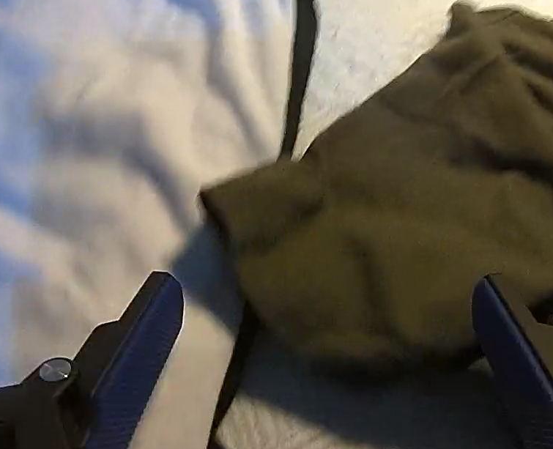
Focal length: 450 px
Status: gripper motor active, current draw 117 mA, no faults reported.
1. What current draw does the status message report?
117 mA
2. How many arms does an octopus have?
Eight arms
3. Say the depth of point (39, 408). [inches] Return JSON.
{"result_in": 2.7}
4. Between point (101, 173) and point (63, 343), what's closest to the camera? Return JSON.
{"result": "point (63, 343)"}
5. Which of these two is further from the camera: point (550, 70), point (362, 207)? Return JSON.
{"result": "point (550, 70)"}
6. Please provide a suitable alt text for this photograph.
A dark olive piece of cloth lies between two gripper fingers, beside a pale fabric with a black edge.
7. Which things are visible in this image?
The image shows a dark olive cloth, a pale fabric, a black strip, a light-coloured surface and two gripper fingers with dark blue pads.
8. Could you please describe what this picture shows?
The picture shows a close view of a crumpled dark olive cloth resting on a light surface and partly over a pale fabric, with two gripper fingers at the lower edges.
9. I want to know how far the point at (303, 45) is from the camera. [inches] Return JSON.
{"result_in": 8.1}
